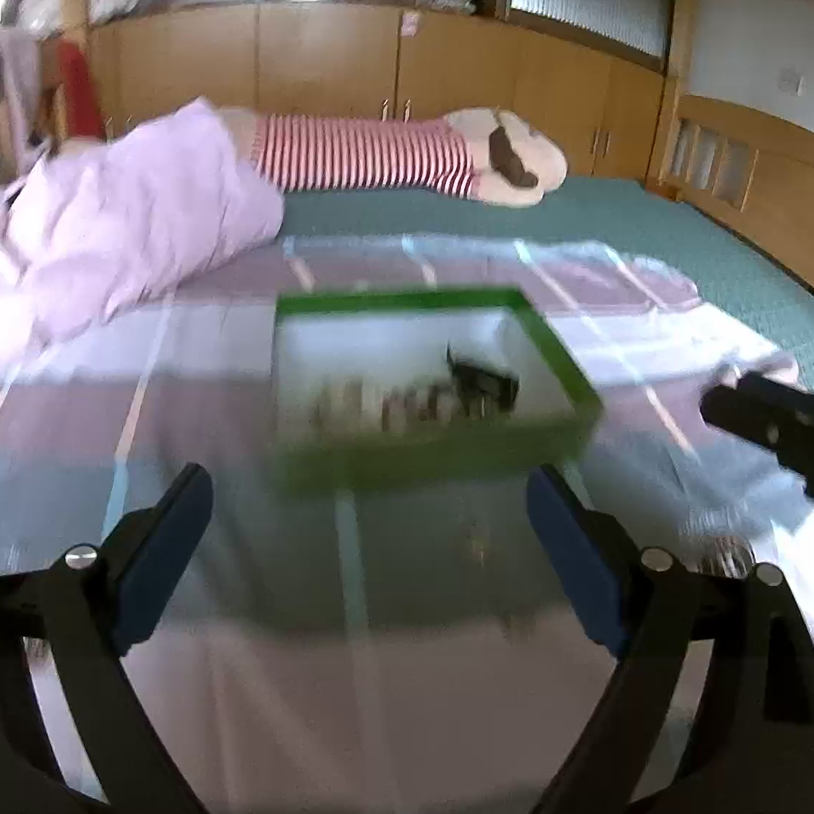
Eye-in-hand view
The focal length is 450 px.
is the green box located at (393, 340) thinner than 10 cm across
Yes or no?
No.

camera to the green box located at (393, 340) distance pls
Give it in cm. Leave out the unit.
49.5

